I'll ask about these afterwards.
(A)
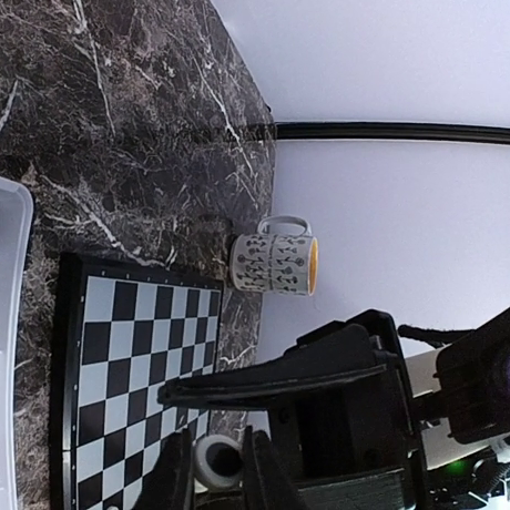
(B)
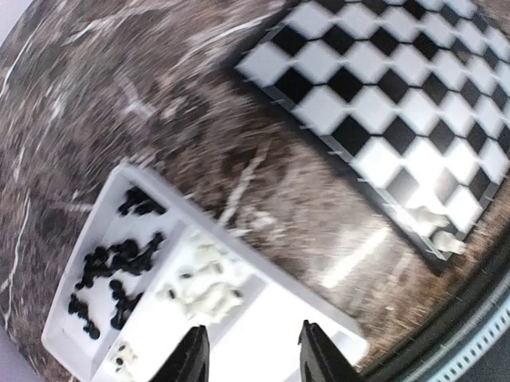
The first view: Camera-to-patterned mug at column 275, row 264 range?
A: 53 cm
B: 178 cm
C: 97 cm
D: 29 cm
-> A
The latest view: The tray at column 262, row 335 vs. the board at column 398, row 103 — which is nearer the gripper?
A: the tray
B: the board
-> A
